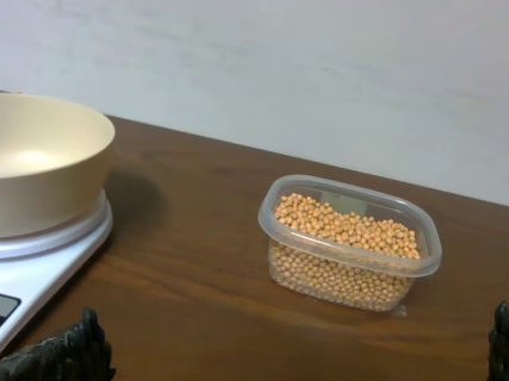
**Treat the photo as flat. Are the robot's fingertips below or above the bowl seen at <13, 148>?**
Below

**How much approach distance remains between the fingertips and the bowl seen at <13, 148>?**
Roughly 280 millimeters

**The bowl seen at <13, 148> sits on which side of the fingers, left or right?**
Left

